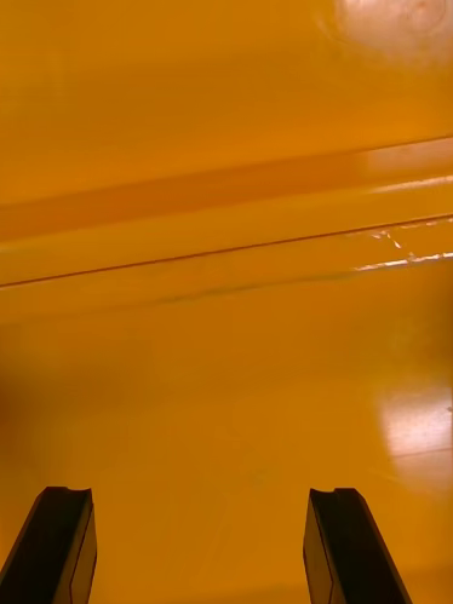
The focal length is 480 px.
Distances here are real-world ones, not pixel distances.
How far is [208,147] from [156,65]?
4.1 cm

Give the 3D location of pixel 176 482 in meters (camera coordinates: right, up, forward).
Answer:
(-0.029, -0.104, 0.283)

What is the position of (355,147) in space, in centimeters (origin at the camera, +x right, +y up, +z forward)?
(6.0, 7.2, 22.0)

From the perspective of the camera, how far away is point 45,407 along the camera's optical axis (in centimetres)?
25.9

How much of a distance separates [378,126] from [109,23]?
0.127 meters

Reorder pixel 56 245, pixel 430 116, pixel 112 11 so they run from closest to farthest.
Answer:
pixel 56 245 < pixel 112 11 < pixel 430 116

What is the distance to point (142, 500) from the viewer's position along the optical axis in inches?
11.27

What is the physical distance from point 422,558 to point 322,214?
262 millimetres

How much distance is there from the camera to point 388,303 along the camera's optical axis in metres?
0.251

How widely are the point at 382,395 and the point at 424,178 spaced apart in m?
0.142

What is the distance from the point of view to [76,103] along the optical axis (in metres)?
0.203

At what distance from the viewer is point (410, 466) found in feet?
0.953

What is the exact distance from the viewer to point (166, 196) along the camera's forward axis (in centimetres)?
19.1

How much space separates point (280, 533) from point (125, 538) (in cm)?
9.4

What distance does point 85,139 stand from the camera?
0.687ft

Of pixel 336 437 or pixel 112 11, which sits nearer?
pixel 112 11

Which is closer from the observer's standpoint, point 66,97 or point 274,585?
point 66,97

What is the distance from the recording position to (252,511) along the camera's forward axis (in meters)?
0.294

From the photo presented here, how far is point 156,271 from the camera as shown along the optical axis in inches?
6.60

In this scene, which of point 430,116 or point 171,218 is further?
point 430,116

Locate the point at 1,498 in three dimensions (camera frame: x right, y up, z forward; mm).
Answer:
(-131, -115, 279)

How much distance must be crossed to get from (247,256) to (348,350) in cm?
11.5

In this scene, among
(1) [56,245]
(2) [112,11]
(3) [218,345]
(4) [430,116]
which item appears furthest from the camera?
(3) [218,345]
